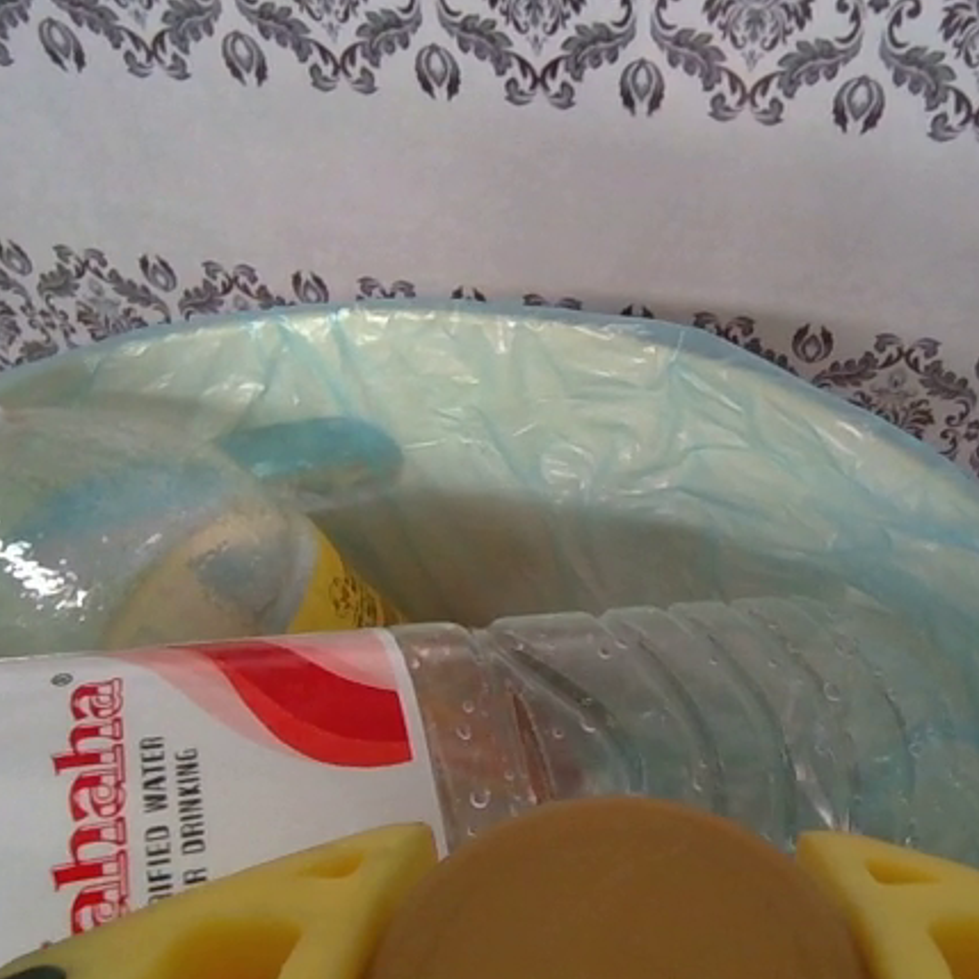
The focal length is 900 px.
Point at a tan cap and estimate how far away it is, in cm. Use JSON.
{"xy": [605, 934], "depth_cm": 6.7}
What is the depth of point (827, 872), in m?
0.079
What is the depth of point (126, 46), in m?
0.267
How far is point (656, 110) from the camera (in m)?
0.252
